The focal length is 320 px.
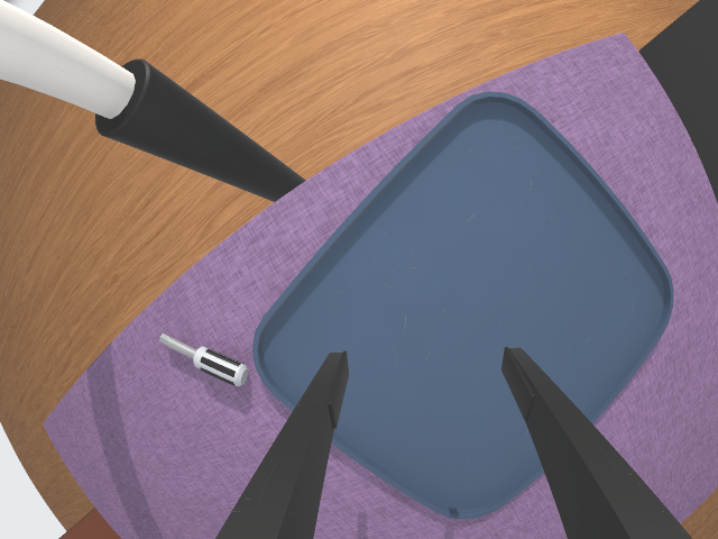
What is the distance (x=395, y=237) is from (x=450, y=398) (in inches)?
5.04

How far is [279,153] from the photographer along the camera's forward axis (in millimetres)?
981

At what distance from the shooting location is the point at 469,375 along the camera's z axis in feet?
0.72

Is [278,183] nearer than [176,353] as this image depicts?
No

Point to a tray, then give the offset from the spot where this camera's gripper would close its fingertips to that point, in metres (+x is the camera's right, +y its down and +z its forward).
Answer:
(462, 293), offset (0.045, -0.023, 0.085)

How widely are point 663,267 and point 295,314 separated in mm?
311

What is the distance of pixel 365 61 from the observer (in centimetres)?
92.9

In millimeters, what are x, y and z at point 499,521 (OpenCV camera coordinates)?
(129, 252, 224)

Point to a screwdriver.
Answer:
(211, 362)

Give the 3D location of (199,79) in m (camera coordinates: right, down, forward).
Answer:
(-0.666, -0.747, 1.018)

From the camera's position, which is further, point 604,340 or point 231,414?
point 231,414

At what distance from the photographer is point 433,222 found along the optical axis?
0.22m

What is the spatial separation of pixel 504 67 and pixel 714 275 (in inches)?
39.01

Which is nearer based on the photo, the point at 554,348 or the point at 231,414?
the point at 554,348

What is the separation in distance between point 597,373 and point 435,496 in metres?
0.18

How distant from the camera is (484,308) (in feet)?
0.71

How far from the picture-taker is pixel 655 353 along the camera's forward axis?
19.7 centimetres

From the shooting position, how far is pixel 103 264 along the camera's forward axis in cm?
111.9

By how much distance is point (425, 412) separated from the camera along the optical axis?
225 mm
